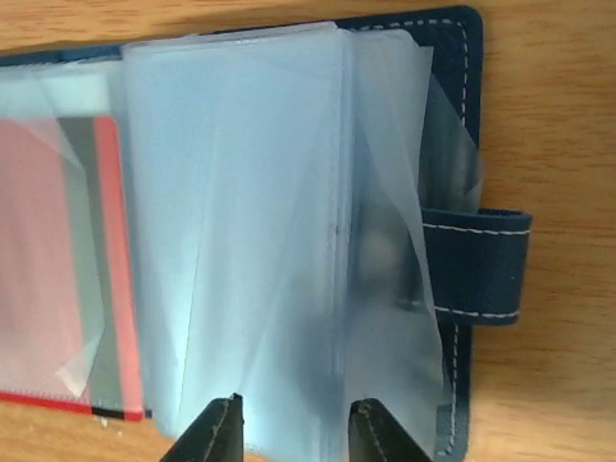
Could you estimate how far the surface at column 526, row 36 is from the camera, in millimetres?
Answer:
102mm
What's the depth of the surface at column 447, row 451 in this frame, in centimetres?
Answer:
12.0cm
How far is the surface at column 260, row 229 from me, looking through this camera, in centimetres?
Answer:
10.4cm
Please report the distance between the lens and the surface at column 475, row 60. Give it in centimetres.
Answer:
10.3cm
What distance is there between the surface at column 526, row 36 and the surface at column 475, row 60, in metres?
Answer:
0.011m
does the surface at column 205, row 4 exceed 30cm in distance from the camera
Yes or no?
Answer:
no
